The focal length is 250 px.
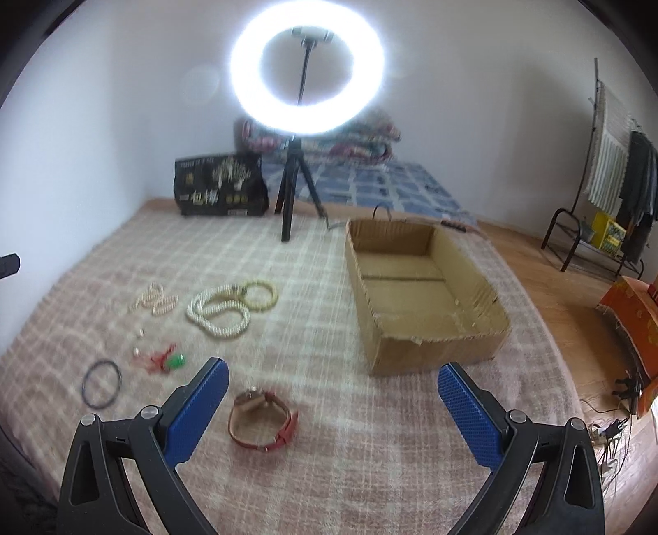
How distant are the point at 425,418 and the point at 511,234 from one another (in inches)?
73.93

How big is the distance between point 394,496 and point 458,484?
0.205ft

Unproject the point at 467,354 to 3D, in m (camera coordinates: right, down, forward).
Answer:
(0.143, 0.072, 0.232)

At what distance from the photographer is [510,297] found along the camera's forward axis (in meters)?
0.36

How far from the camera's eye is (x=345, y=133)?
1003 mm

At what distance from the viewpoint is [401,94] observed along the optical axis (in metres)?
1.19

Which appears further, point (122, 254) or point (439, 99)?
point (439, 99)

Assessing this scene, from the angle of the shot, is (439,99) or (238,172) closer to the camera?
(238,172)

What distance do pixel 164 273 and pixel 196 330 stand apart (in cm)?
15.7

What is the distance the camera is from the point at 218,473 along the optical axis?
6.10 inches

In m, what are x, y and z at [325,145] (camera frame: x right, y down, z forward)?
(-0.025, -0.653, 1.054)

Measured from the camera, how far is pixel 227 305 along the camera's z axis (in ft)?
1.03

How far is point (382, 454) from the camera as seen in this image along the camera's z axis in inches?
7.20

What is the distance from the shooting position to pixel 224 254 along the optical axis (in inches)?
16.17

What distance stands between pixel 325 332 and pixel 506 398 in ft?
0.77

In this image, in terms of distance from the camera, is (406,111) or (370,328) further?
(406,111)

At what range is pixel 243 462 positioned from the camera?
0.17 m

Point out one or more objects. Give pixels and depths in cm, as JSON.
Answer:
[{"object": "cardboard box", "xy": [415, 329], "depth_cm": 29.5}, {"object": "red-strapped watch", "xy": [263, 424], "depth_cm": 20.0}]
